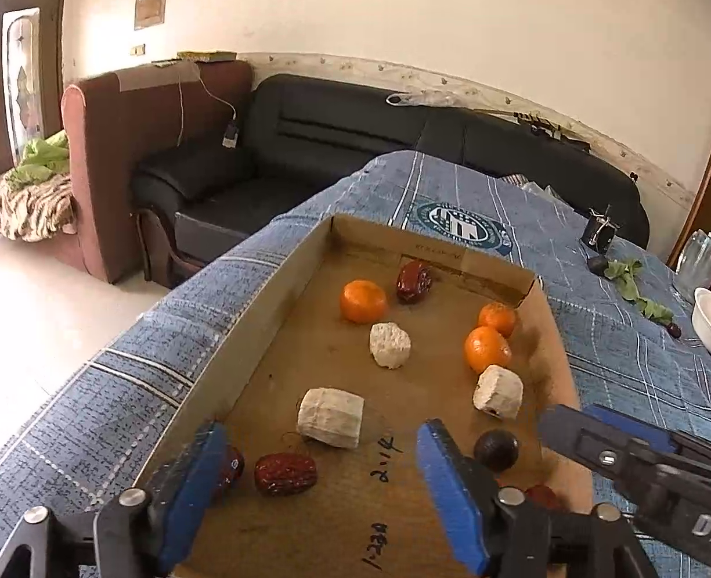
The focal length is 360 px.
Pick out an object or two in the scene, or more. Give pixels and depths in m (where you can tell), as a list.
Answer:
- glass jar (697, 259)
- shallow cardboard tray (237, 340): 0.187 m
- dark round fruit (496, 449): 0.169 m
- black sofa (300, 136): 1.457 m

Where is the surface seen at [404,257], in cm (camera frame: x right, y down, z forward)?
(4.5, -2.9, 32.8)

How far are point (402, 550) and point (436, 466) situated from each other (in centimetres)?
7.9

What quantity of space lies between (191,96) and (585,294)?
155.9cm

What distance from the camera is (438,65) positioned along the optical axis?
4.489 ft

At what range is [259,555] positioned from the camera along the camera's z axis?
119 mm

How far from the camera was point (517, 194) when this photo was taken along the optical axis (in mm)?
665

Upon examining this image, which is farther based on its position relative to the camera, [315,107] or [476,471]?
[315,107]

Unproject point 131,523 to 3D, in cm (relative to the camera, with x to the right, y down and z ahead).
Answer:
(-4.8, 4.9, 5.3)

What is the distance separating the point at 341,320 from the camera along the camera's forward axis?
0.841 ft

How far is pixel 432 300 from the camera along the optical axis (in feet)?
0.980

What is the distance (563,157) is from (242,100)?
1468 millimetres

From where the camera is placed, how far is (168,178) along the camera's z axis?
1.146 meters

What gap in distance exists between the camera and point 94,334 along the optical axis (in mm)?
1092

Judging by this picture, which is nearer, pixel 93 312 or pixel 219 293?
pixel 219 293

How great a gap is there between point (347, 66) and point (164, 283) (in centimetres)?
131.6

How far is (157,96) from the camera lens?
1.105m

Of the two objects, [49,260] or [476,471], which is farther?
[49,260]
